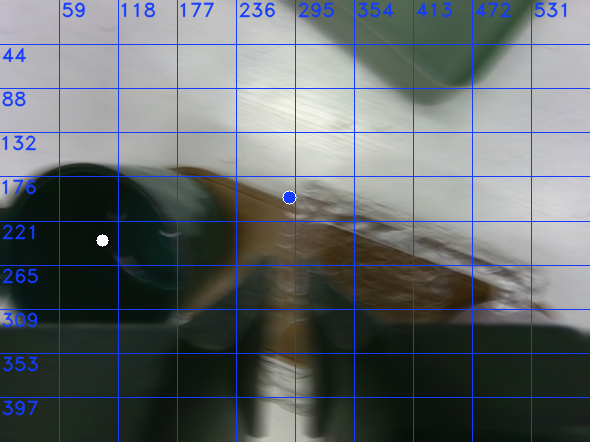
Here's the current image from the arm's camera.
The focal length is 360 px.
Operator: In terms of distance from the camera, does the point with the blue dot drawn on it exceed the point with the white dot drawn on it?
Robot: Yes.
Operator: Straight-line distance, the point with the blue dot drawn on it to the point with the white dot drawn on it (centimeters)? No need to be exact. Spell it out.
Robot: Twelve centimetres.
